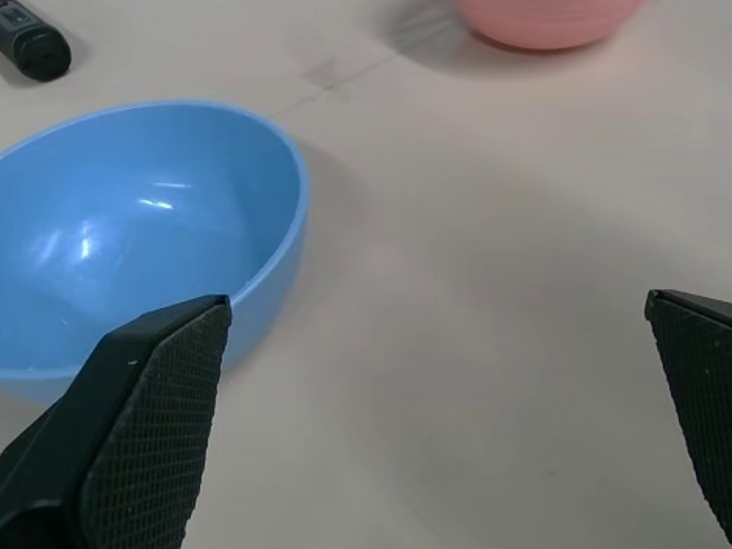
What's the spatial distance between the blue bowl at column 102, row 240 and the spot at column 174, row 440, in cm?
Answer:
22.2
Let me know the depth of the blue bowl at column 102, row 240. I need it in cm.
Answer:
27.6
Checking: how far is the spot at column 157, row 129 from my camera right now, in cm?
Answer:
27.3
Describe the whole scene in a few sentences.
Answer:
A shiny blue bowl sits on a pale beige surface, with part of a pink rounded object at the top edge and the end of a dark, rounded object in the top left corner. Two black gripper fingers with textured inner faces reach in from the lower left and the right.
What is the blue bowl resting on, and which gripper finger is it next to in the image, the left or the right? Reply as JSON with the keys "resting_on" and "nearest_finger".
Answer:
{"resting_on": "pale beige surface", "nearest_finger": "left"}
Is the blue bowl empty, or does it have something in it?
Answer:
The blue bowl is empty.
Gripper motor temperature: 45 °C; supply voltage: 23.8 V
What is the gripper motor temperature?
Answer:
The gripper motor temperature is 45 °C.
